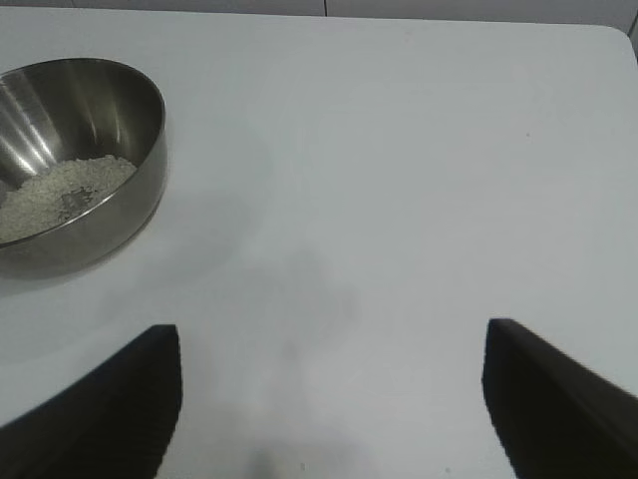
the spot at <203, 268> range from camera - 42 cm
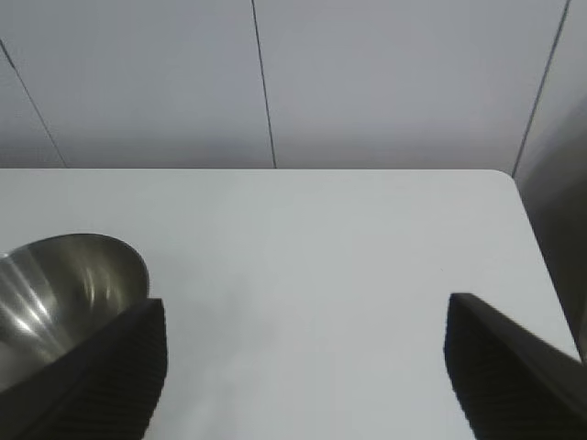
the spot at <130, 188> range from camera - 75 cm
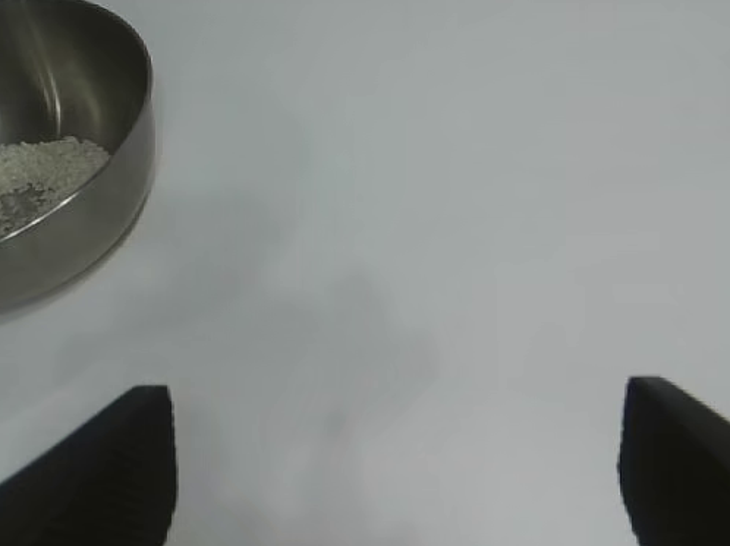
the spot at <383, 414> range from camera - 37 cm
